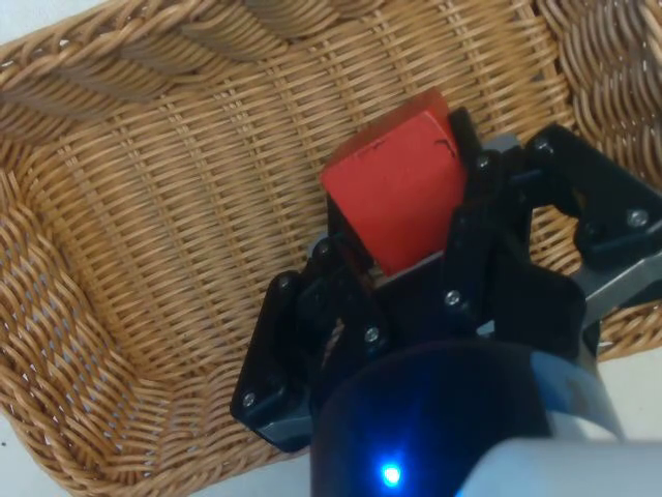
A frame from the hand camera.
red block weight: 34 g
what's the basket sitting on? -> It's sitting on a plain whitish surface.
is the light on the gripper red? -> No, the light is blue.
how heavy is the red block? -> The red block weighs 34 g.
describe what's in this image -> A black robot gripper holds a red block over a brown wicker basket that sits on a pale surface.
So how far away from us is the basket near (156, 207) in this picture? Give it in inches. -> 11.6 in
